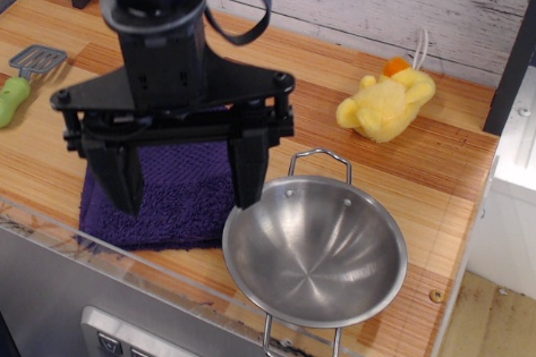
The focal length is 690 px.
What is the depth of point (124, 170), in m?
0.306
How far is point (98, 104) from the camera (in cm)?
28.5
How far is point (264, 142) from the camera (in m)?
0.288
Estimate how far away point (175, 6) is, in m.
0.246
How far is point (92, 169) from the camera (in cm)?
30.2
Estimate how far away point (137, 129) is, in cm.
29.8
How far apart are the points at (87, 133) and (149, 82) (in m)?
0.042
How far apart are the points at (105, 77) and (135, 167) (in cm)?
5.4
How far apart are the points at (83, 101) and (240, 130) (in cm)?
6.7
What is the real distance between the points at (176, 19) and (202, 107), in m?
0.048
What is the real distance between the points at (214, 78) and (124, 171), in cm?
5.9
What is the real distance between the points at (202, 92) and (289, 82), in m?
0.036
